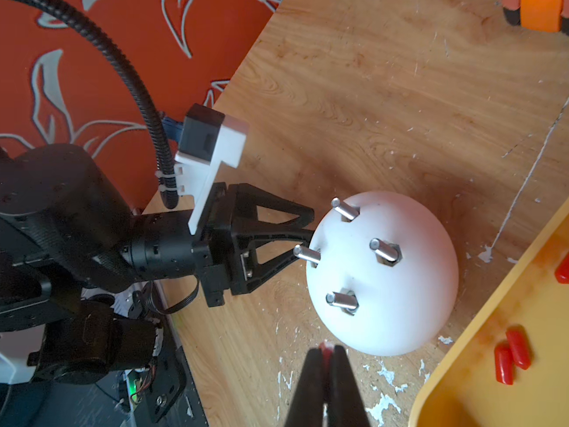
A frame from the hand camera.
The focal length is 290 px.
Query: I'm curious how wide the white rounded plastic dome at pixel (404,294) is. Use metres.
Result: About 0.106 metres across.
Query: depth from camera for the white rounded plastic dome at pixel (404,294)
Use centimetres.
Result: It's 18.5 centimetres away.
